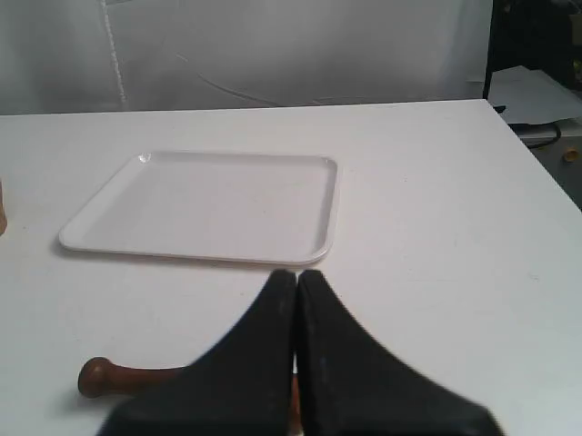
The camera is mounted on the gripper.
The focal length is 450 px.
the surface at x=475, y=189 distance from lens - 0.49 metres
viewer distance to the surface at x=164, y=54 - 0.78 metres
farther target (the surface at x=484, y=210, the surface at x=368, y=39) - the surface at x=368, y=39
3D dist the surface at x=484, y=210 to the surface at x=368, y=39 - 0.40 metres
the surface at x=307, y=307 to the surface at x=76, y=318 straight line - 0.33 metres
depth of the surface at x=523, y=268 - 0.39 metres
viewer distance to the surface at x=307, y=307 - 0.09 metres
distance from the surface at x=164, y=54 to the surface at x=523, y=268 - 0.66 metres
